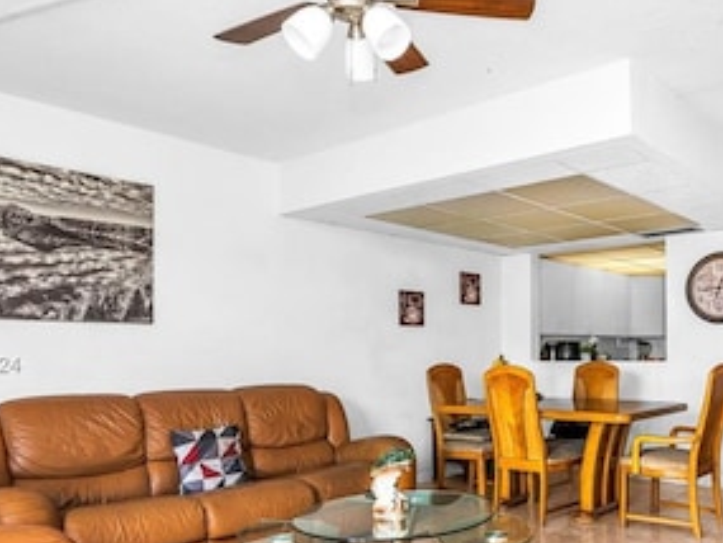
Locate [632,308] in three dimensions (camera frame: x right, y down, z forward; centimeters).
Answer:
(344, 45, 812)

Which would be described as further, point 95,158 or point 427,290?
point 427,290

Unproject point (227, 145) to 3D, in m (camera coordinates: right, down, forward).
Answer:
(-0.80, -0.78, 4.88)

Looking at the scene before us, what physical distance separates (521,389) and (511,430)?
330 mm

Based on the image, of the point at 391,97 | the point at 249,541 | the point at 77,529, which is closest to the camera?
the point at 249,541

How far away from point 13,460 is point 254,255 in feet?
6.62

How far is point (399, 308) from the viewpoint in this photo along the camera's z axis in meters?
5.88

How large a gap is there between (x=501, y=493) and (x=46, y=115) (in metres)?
3.49

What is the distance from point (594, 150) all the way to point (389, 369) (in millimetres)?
2914

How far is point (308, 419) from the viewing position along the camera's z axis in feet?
14.9

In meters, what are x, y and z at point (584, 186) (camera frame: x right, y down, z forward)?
(1.38, -0.52, 4.07)

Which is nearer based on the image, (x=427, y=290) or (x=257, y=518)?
(x=257, y=518)

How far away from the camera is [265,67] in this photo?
11.7 feet

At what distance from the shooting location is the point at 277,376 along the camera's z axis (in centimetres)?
504

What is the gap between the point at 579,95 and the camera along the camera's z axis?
3274 mm

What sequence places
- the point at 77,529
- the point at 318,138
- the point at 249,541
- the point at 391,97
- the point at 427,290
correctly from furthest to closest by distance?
1. the point at 427,290
2. the point at 318,138
3. the point at 391,97
4. the point at 77,529
5. the point at 249,541

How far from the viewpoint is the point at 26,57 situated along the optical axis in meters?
3.66

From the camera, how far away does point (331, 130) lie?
442cm

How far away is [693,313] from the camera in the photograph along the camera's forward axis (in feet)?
17.7

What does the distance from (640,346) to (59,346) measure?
21.3ft

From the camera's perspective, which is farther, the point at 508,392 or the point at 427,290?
the point at 427,290

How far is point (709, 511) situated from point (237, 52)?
13.3ft

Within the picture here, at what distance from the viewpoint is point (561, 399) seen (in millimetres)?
5502
